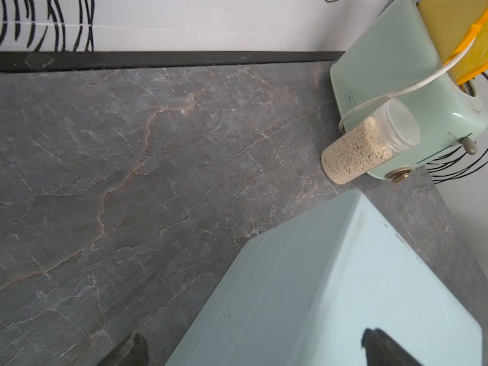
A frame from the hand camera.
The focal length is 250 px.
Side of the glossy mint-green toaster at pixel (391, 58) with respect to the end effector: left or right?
right

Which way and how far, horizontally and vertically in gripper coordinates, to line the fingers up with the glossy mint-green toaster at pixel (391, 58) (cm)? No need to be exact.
20 right; 9 up

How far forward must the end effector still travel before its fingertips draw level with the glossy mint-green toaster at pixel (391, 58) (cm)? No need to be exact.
35

